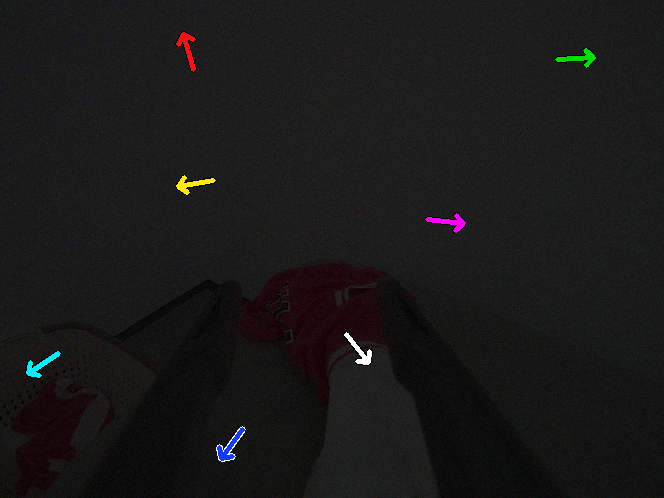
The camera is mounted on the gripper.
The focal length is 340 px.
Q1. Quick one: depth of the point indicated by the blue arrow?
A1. 253 mm.

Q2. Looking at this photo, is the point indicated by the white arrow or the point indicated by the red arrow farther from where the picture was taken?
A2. The point indicated by the red arrow.

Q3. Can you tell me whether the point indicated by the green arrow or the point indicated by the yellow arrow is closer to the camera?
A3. The point indicated by the green arrow.

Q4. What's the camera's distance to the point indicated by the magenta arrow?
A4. 598 mm.

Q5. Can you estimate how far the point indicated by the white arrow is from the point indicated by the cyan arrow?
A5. 618 mm.

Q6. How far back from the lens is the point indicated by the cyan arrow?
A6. 533 mm.

